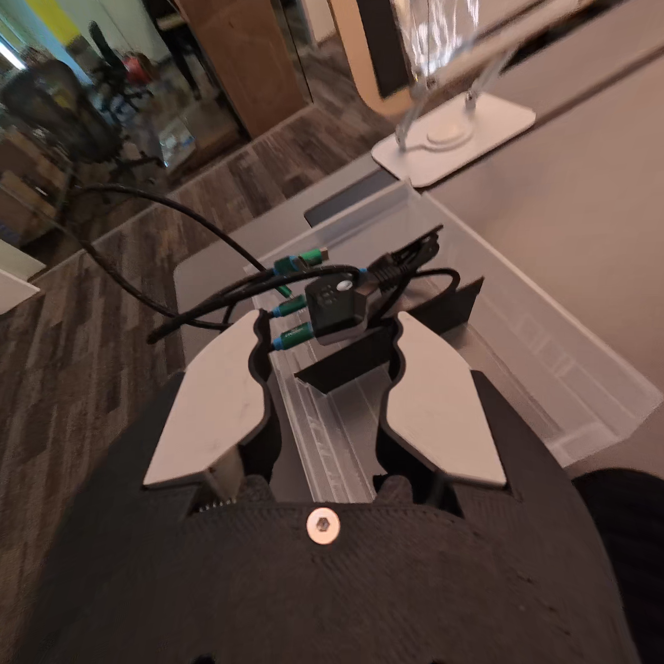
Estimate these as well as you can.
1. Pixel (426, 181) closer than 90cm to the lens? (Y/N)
Y.
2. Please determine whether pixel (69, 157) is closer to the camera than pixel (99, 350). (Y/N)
N.
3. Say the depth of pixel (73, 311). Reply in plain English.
The depth is 201.1cm.
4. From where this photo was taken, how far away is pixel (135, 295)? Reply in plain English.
The depth is 27.1cm.
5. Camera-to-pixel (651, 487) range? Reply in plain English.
About 20.2cm from the camera.
